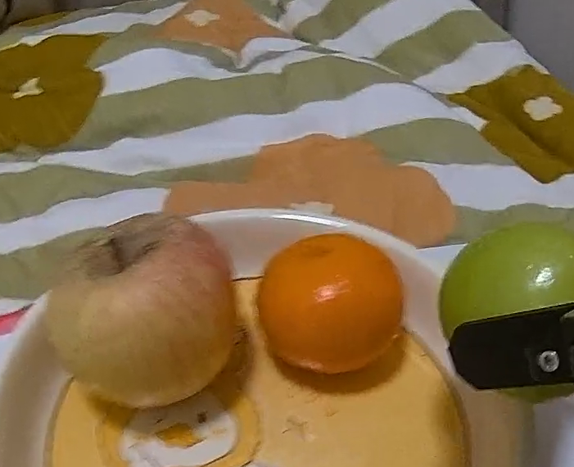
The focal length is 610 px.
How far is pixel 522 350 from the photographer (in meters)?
0.131

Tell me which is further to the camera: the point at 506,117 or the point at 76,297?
the point at 506,117

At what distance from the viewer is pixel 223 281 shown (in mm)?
213

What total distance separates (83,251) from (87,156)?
52.2 centimetres

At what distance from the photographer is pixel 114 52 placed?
78.5cm

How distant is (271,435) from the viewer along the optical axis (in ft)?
0.722

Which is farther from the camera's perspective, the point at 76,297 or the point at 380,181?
the point at 380,181

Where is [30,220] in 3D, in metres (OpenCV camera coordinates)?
(-0.274, -0.023, 0.620)

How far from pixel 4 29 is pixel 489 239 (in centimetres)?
111.9

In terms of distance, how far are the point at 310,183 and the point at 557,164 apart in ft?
0.994

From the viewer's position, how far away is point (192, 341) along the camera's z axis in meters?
0.201

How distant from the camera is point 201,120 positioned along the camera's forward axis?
0.709 meters

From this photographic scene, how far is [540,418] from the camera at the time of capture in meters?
0.233

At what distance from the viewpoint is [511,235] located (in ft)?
0.551

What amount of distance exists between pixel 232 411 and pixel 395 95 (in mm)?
577

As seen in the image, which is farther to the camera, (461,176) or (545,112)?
(545,112)

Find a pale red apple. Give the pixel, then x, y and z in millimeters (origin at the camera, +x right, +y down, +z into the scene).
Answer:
[143,310], at (-47, 25, 195)

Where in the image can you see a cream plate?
[487, 391]

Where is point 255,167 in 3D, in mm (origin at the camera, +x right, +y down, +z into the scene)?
(-33, -73, 666)
